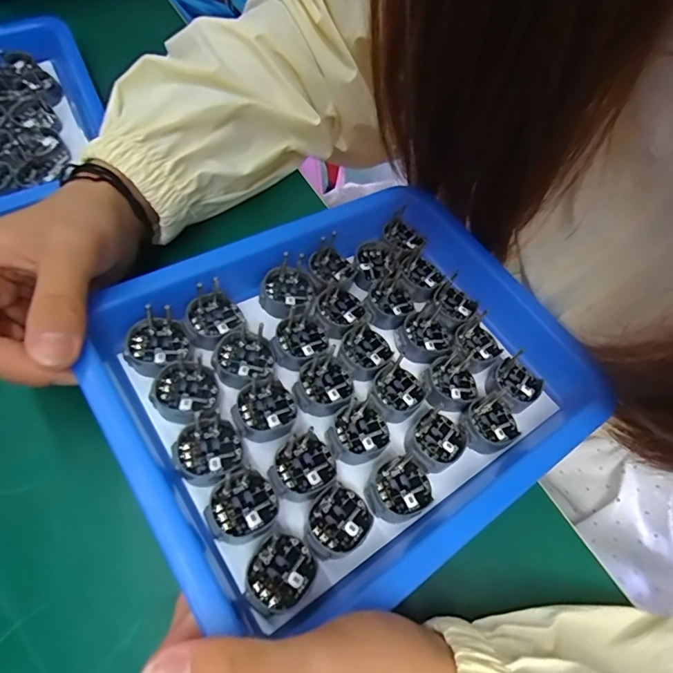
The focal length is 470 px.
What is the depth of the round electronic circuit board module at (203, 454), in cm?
20.1
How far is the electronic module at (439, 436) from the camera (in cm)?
22.5
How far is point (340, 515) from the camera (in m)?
0.193
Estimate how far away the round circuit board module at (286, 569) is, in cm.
18.2
